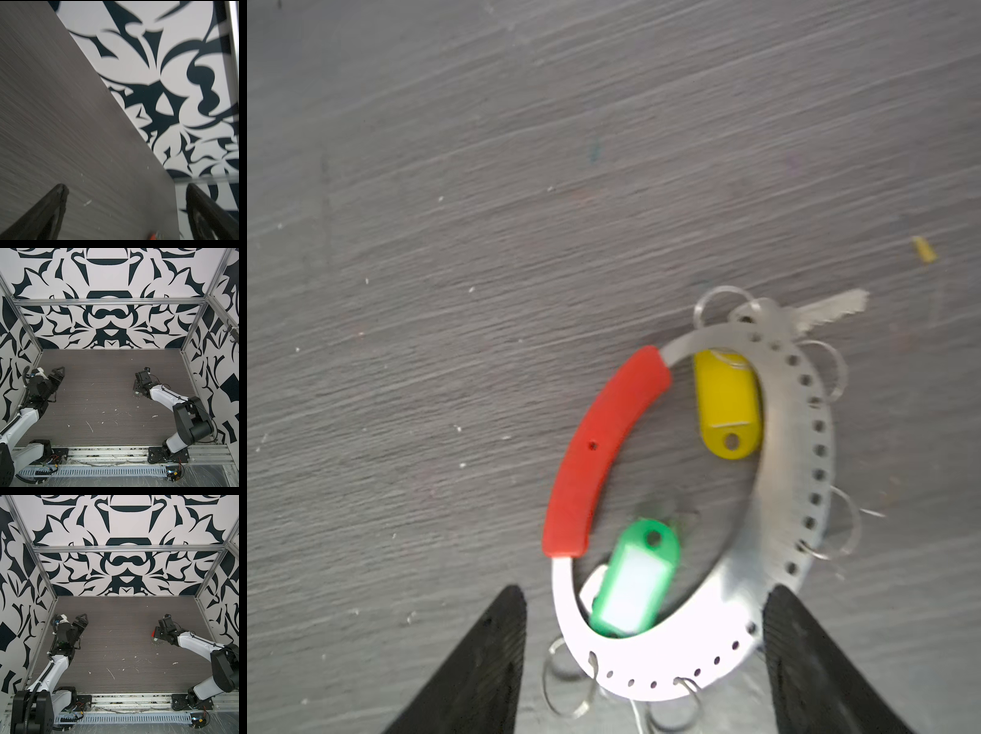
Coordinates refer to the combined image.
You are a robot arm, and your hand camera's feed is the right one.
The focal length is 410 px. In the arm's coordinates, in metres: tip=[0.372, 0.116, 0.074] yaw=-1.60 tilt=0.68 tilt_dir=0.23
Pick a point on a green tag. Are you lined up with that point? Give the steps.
Green tag: at (637, 585)
Spot straight below the gripper: (673, 551)
Offset right in the image ≈ -0.013 m
Offset up in the image ≈ -0.011 m
Image right, in the arm's axes = (cos(yaw), sin(yaw)) = (cos(-1.60), sin(-1.60)) = (-0.029, -1.000)
Image up, in the arm's axes = (-sin(yaw), cos(yaw)) = (1.000, -0.029)
Move = offset right × image right + offset up × image up = -0.013 × (-0.029, -1.000) + (-0.011) × (1.000, -0.029) = (-0.011, 0.013) m
Target = tip + move = (0.372, 0.116) + (-0.011, 0.013) = (0.361, 0.129) m
Length of the move = √((-0.011)² + 0.013²) = 0.017 m
Lined up (within 0.02 m)? 0.017 < 0.02, so yes
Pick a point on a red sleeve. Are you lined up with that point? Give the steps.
Red sleeve: at (601, 457)
Spot straight below the gripper: (673, 551)
Offset right in the image ≈ -0.026 m
Offset up in the image ≈ 0.031 m
Image right, in the arm's axes = (cos(yaw), sin(yaw)) = (cos(-1.60), sin(-1.60)) = (-0.029, -1.000)
Image up, in the arm's axes = (-sin(yaw), cos(yaw)) = (1.000, -0.029)
Move = offset right × image right + offset up × image up = -0.026 × (-0.029, -1.000) + 0.031 × (1.000, -0.029) = (0.032, 0.025) m
Target = tip + move = (0.372, 0.116) + (0.032, 0.025) = (0.404, 0.141) m
Length of the move = √(0.032² + 0.025²) = 0.041 m
Lined up (within 0.02 m)? 0.041 ≥ 0.02, so no
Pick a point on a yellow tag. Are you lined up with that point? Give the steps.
Yellow tag: at (726, 406)
Spot straight below the gripper: (673, 551)
Offset right in the image ≈ 0.021 m
Offset up in the image ≈ 0.049 m
Image right, in the arm's axes = (cos(yaw), sin(yaw)) = (cos(-1.60), sin(-1.60)) = (-0.029, -1.000)
Image up, in the arm's axes = (-sin(yaw), cos(yaw)) = (1.000, -0.029)
Move = offset right × image right + offset up × image up = 0.021 × (-0.029, -1.000) + 0.049 × (1.000, -0.029) = (0.048, -0.022) m
Target = tip + move = (0.372, 0.116) + (0.048, -0.022) = (0.420, 0.094) m
Length of the move = √(0.048² + (-0.022)²) = 0.053 m
Lined up (within 0.02 m)? 0.053 ≥ 0.02, so no
